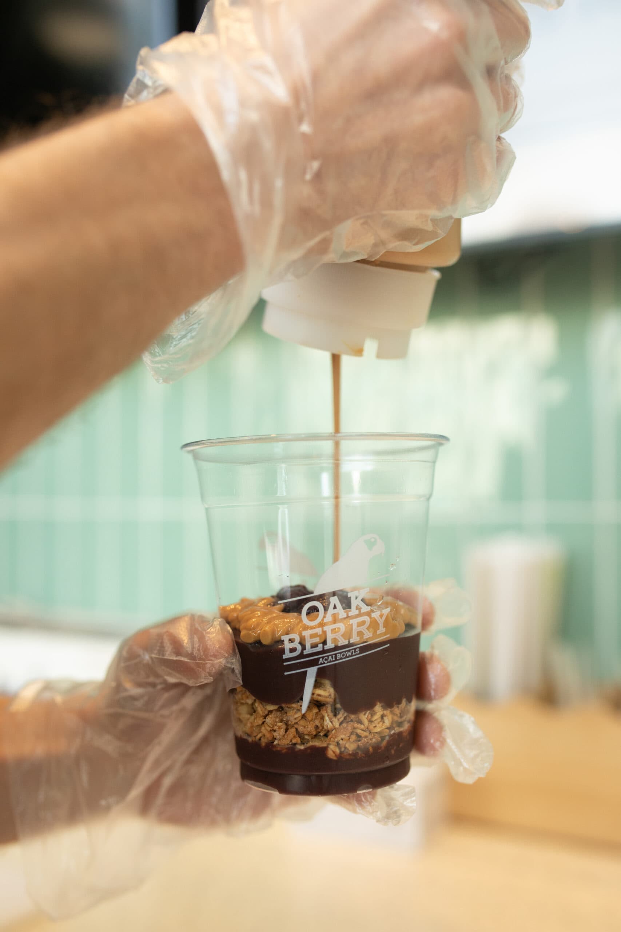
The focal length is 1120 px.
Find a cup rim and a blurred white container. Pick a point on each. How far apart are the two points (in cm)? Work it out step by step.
Cup rim: pixel (312, 438), depth ≈ 37.2 cm
Blurred white container: pixel (513, 611), depth ≈ 85.8 cm
Gap across the image ≈ 19.6 cm
Depth gap = 85.8 - 37.2 = 48.6 cm
Distance = √(gap across the image² + depth gap²) = √(19.6² + 48.6²) = 52.4 cm
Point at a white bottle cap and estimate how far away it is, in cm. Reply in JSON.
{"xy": [352, 308], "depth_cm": 40.7}
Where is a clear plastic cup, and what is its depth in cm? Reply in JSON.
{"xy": [321, 601], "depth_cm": 37.3}
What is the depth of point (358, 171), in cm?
35.0
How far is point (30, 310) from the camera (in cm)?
29.5
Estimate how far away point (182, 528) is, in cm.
113.0
